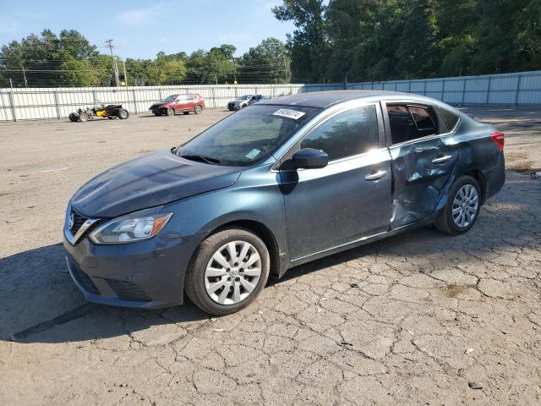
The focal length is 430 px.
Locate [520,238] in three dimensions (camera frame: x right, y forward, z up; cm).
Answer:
(273, 468, -39)

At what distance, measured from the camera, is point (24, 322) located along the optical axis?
127 inches

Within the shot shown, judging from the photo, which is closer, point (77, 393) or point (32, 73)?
point (77, 393)

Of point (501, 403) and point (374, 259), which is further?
point (374, 259)

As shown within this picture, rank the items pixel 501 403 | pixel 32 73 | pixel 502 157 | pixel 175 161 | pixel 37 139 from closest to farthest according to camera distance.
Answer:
pixel 501 403, pixel 175 161, pixel 502 157, pixel 37 139, pixel 32 73

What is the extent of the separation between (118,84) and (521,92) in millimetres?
51317

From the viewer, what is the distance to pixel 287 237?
11.3ft

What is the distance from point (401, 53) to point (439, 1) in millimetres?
7000

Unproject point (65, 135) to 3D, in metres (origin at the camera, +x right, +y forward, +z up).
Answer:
(-8.77, 18.30, 2.88)

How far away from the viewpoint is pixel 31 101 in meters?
32.8

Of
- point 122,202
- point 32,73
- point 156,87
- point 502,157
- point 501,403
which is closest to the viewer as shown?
point 501,403

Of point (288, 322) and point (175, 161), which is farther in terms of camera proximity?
point (175, 161)

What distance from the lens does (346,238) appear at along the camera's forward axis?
3832mm

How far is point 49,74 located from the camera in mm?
76188

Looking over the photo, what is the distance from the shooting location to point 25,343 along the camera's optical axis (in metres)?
2.98

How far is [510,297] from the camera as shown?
3479 mm

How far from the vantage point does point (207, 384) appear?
2533 millimetres

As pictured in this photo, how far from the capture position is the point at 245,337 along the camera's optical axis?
2.99 meters

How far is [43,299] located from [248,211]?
75.1 inches

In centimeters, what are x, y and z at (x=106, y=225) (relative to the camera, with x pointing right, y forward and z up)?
(-115, 300, -16)

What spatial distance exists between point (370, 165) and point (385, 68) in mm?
58272

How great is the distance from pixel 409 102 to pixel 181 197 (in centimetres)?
265

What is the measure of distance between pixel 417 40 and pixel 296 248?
5594 centimetres
